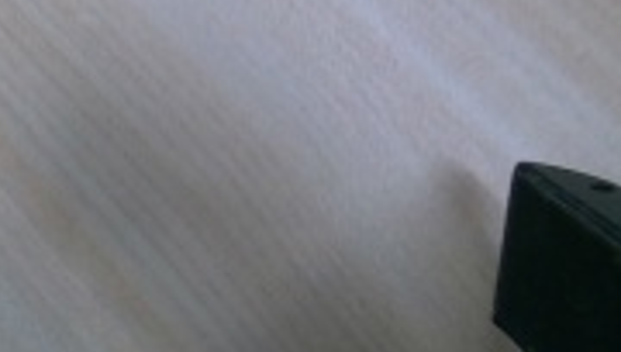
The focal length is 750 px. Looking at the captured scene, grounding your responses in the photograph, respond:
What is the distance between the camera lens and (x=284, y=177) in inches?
4.69

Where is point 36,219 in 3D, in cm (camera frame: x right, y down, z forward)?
(-4.4, 0.7, 11.6)

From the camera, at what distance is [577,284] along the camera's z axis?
86mm

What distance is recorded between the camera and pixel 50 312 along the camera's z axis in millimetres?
116

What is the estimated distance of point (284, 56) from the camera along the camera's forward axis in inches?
4.68

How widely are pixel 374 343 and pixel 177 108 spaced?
0.157 feet

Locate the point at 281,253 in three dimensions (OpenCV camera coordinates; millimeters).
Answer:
(-5, 12, 119)

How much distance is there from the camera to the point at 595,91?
123 mm

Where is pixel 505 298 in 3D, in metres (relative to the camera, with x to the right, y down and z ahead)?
(0.028, 0.018, 0.119)

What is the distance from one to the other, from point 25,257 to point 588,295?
0.263ft

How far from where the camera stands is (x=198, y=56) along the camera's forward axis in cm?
11.8

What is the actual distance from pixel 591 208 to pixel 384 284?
0.136ft

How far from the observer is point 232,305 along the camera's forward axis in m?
0.119

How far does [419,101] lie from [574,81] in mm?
23

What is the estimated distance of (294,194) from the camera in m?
0.119

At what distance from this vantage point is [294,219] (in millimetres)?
119

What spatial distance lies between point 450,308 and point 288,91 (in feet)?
0.137
